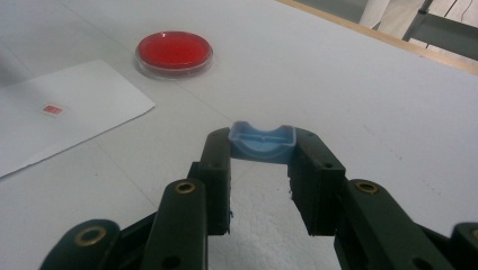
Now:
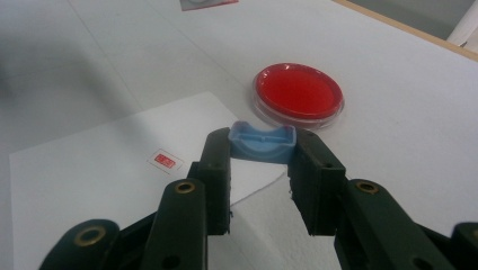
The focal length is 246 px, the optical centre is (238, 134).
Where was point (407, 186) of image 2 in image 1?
[255, 106]
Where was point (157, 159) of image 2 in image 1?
[45, 109]
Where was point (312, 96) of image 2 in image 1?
[187, 52]
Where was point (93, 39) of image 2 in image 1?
out of view
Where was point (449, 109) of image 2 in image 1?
[304, 56]
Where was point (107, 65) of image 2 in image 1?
out of view
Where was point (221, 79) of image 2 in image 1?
[114, 49]
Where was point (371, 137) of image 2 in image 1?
[235, 79]
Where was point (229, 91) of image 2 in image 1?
[120, 58]
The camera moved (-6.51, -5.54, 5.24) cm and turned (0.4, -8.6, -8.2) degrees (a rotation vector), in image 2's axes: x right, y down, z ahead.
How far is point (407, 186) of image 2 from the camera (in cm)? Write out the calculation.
In image 1: (255, 106)
Lens distortion: small
Without the rotation = (255, 106) rotated by (-0.4, 8.6, 8.2) degrees = (296, 113)
Shift in x = 296 − 407 = -111 px
Pixels from centre = 296 − 238 = 58 px
Depth = (focal length × move right − pixels from centre × move ahead) ÷ shift = (246 × (-6.51) − 58 × 5.24) ÷ (-111) = (-1601.46 − 303.92) ÷ (-111) = -1905.38 ÷ (-111) = 17.2 cm
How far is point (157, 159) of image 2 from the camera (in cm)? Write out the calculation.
In image 1: (45, 109)
Lens distortion: small
Without the rotation = (45, 109) rotated by (-0.4, 8.6, 8.2) degrees = (103, 91)
Shift in y = 91 − 159 = -68 px
Pixels from centre = 91 − 134 = -43 px
Depth = (focal length × move down − pixels from centre × move ahead) ÷ shift = (246 × (-5.54) − (-43) × 5.24) ÷ (-68) = (-1362.84 − (-225.32)) ÷ (-68) = -1137.52 ÷ (-68) = 16.7 cm
